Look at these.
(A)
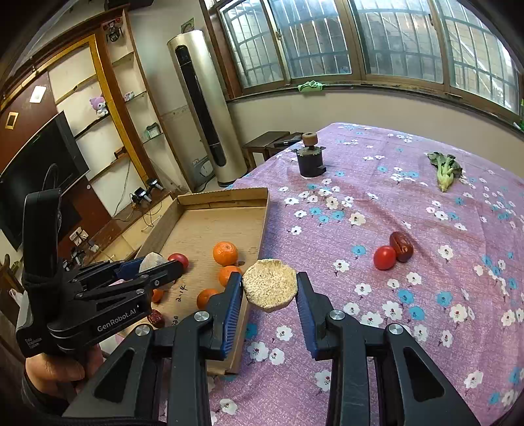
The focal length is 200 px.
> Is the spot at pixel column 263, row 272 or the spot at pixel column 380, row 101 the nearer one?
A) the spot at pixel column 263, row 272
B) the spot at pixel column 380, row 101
A)
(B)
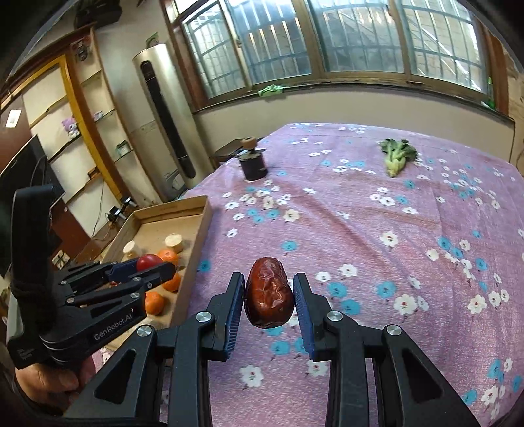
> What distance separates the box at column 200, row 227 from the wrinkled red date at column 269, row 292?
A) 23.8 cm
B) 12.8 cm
A)
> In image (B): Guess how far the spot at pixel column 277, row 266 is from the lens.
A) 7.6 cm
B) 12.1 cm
B)
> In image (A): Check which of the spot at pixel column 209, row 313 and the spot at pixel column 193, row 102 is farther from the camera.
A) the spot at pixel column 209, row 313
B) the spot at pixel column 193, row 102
B)
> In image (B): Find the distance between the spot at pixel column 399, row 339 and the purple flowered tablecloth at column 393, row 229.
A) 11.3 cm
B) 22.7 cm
B)
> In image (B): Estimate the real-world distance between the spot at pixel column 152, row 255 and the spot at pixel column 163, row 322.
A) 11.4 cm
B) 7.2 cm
A)
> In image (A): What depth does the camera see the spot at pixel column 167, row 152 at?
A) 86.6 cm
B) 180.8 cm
B)
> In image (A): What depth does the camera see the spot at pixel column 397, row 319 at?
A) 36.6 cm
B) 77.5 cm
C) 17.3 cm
C)
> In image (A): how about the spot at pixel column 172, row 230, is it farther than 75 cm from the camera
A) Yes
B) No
B)
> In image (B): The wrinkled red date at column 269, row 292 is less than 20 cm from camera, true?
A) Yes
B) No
A)
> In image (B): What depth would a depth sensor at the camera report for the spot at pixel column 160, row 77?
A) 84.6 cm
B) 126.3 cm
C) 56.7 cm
B)
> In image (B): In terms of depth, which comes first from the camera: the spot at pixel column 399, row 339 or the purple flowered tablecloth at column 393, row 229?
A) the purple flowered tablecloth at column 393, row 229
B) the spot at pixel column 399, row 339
B)
